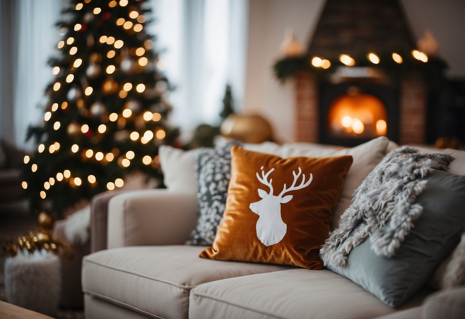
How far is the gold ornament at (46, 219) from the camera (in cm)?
271.3
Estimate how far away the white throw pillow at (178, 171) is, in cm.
215.0
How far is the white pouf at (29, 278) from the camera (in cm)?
196.0
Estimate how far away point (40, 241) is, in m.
2.000
